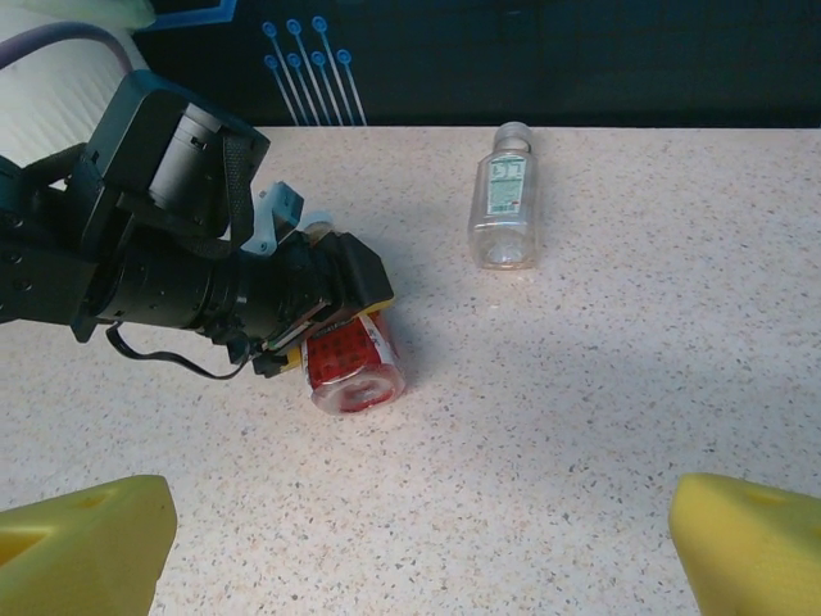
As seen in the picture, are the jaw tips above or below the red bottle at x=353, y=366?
The jaw tips appear below the red bottle at x=353, y=366 in the picture.

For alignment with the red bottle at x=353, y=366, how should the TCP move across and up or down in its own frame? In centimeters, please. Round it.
To line the gripper up with the red bottle at x=353, y=366 in its own frame, it should move 4 cm left and 11 cm down.

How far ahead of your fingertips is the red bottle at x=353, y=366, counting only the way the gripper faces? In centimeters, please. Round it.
The remaining forward travel before the fingers are even with the red bottle at x=353, y=366 is 23 cm.

